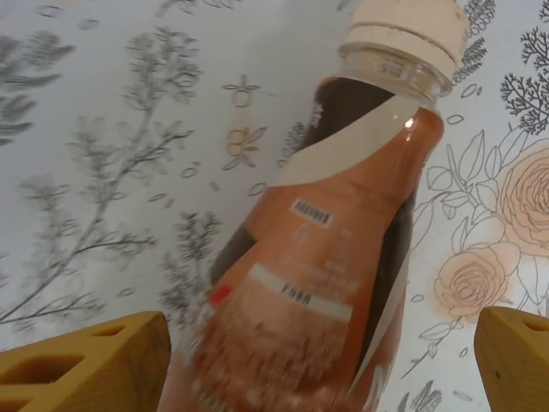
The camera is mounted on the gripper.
Q: The white bottle cap at column 411, row 19 is the destination. Which way should the brown bottle be pushed: left or right?
A: Right.
Q: Please state whether the white bottle cap at column 411, row 19 is down or up from the brown bottle in the image frame.
A: Up.
